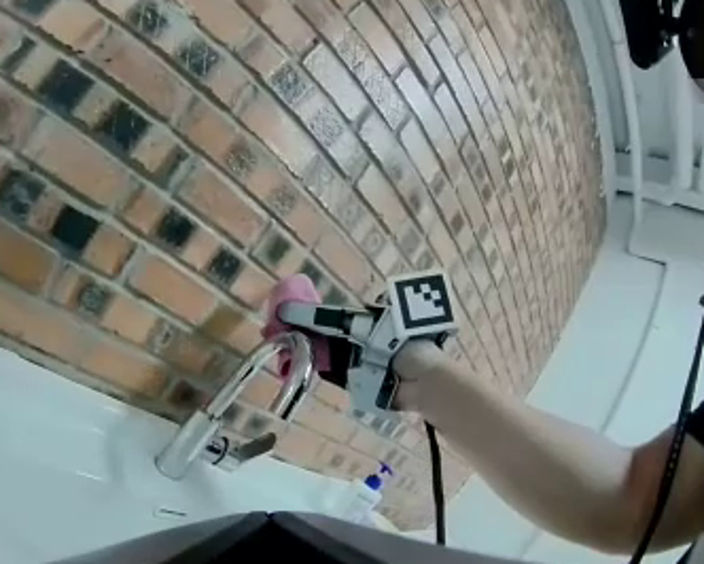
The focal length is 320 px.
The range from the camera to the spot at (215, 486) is 15 inches.
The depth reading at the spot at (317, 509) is 21 inches.
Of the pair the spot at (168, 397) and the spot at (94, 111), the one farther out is the spot at (168, 397).
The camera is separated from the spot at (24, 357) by 10 inches.
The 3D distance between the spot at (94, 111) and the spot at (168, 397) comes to 15 inches.
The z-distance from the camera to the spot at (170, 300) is 14 inches.
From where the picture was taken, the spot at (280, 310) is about 14 inches away.
